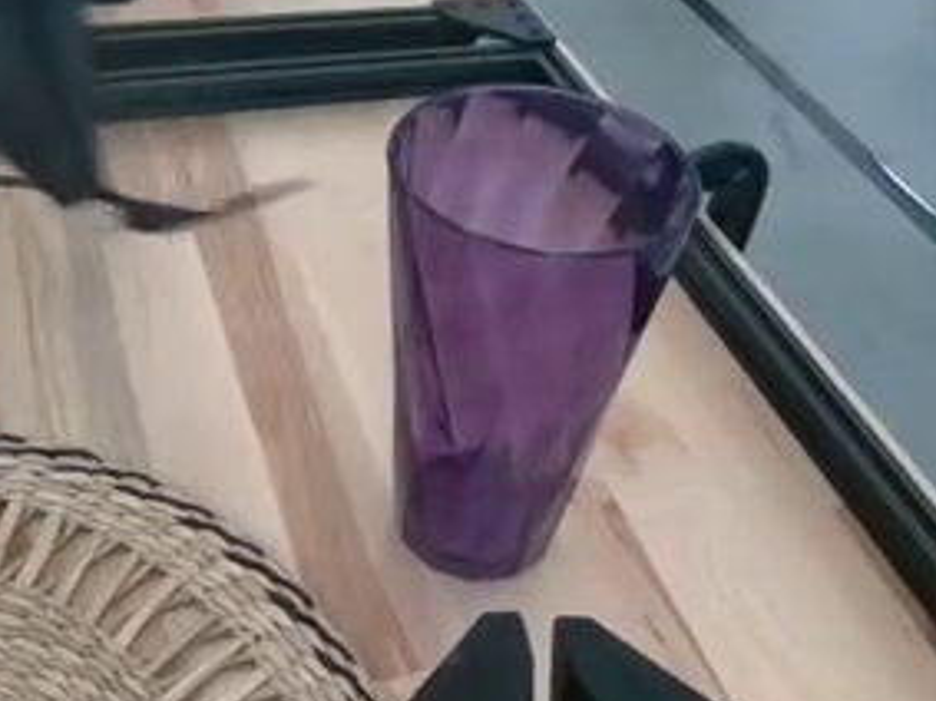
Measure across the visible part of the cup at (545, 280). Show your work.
Actual size ≈ 15.1 cm
Edge pixels: (542, 89), (551, 539)
Size in the image = √((551 - 542)² + (539 - 89)²) = 450 px
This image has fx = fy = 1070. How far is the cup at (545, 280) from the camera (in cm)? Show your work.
Depth = focal length · actual size / size in the image = 1070 · 15.1 / 450 = 35.9 cm
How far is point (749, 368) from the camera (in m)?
0.484
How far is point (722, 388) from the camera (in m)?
0.476
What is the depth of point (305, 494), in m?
0.409
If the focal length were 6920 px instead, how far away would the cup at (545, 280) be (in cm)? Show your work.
Depth = focal length · actual size / size in the image = 6920 · 15.1 / 450 = 232.2 cm
